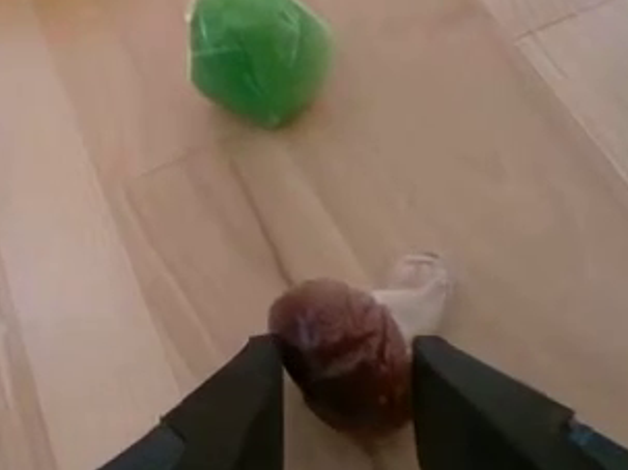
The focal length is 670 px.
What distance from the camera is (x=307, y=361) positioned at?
102 mm

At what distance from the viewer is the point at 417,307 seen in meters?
0.119

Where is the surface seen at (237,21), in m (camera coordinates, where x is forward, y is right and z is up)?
(0.133, -0.015, 0.042)

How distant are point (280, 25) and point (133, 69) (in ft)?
0.134

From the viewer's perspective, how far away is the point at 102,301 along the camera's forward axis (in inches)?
5.01

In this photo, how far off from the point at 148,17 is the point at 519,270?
104 millimetres

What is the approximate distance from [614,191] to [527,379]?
0.043 m

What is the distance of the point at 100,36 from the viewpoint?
160 mm

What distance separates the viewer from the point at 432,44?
0.502 feet

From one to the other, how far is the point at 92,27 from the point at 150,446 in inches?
4.82

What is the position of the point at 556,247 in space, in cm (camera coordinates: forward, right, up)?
(12.8, 4.5, -0.2)

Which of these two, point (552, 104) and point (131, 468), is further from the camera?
point (552, 104)

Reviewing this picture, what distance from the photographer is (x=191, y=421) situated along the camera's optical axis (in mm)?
75

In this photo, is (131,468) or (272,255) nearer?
(131,468)

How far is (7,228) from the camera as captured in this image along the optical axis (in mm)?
136

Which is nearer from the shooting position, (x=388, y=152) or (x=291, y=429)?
(x=291, y=429)

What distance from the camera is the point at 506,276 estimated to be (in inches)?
4.95

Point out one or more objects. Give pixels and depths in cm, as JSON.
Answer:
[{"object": "table", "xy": [34, 359], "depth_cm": 12.2}, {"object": "small brown-capped mushroom", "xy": [343, 357], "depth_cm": 10.1}]
